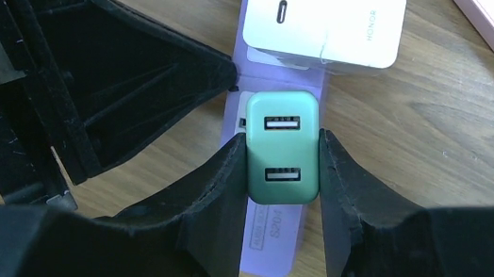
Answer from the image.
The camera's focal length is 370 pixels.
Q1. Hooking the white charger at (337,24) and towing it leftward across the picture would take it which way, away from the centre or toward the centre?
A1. toward the centre

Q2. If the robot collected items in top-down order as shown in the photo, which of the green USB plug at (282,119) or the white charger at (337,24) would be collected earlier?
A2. the white charger

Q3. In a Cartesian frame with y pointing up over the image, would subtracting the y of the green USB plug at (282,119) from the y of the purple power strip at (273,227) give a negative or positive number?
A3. negative

